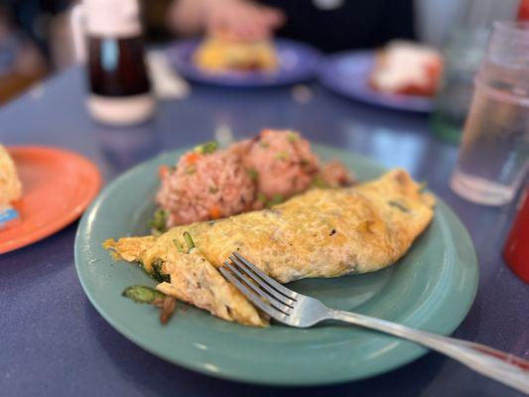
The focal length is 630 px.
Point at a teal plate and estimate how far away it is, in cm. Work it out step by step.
Location: (278, 345)
Edges: (81, 280), (465, 313)
Size in pixels = √((465 − 81)² + (313 − 280)²) = 385 px
Actual size ≈ 24.6 cm
Distance from the camera = focal length × actual size / size in pixels = 630 × 24.6 / 385 = 40.3 cm
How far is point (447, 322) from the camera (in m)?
0.393
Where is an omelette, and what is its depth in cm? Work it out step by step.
Location: (285, 241)
Edges: (115, 256), (431, 208)
Size in pixels = √((431 − 115)² + (256 − 208)²) = 320 px
Actual size ≈ 22.8 cm
Distance from the camera = focal length × actual size / size in pixels = 630 × 22.8 / 320 = 44.9 cm
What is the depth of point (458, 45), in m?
0.722
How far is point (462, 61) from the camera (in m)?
0.723
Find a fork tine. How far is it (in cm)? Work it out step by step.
Location: (260, 291)
Edges: (224, 263), (288, 311)
Size in pixels = √((288 − 224)² + (311 − 263)²) = 80 px
Actual size ≈ 5.2 cm
Distance from the camera = focal length × actual size / size in pixels = 630 × 5.2 / 80 = 41.0 cm
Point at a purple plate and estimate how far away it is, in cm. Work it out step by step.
Location: (286, 72)
Edges: (171, 63), (318, 66)
Size in pixels = √((318 − 171)² + (66 − 63)²) = 147 px
Actual size ≈ 22.0 cm
Distance from the camera = focal length × actual size / size in pixels = 630 × 22.0 / 147 = 94.3 cm
